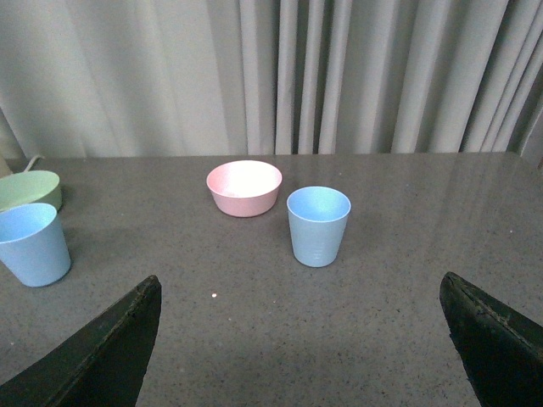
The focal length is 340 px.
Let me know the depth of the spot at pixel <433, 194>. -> 0.578 m
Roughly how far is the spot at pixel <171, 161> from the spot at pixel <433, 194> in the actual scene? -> 0.506 m
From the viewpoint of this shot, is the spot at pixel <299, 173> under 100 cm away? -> yes
